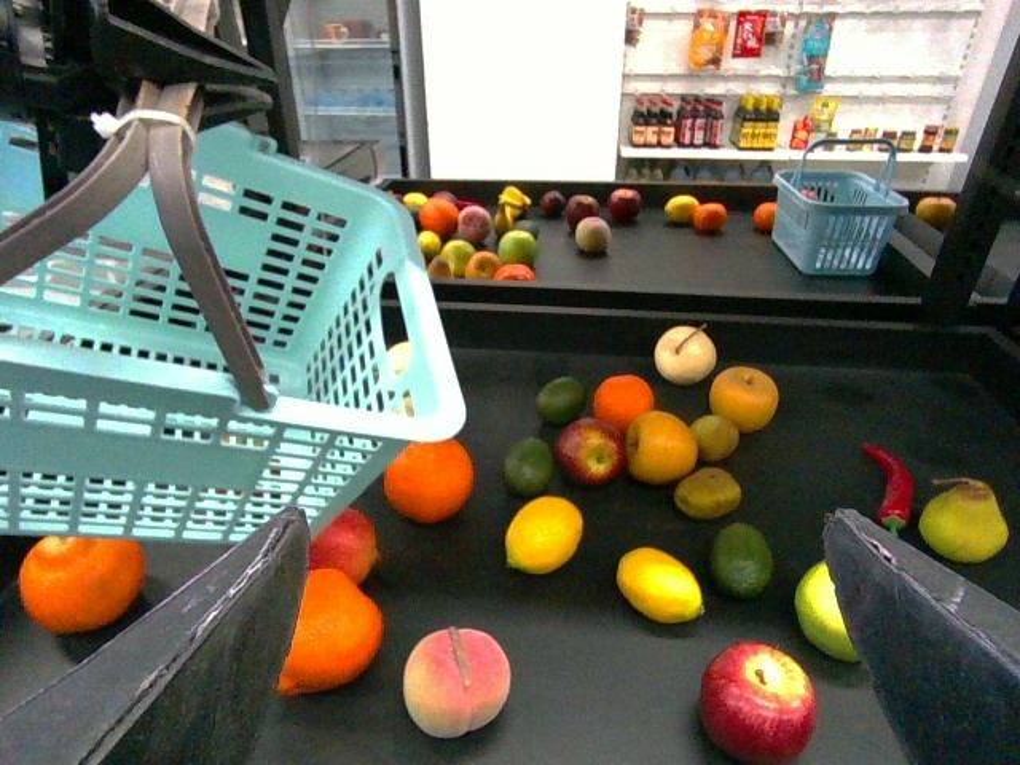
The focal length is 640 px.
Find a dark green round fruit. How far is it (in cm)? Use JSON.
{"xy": [741, 557], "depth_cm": 59.1}
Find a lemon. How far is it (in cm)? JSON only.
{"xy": [544, 533], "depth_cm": 61.1}
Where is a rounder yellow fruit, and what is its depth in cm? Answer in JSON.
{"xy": [819, 617], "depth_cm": 53.7}
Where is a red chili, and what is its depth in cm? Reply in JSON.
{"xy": [894, 510], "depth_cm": 66.6}
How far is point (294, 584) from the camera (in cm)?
9.4
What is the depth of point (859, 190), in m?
1.376
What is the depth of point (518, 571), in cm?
63.3
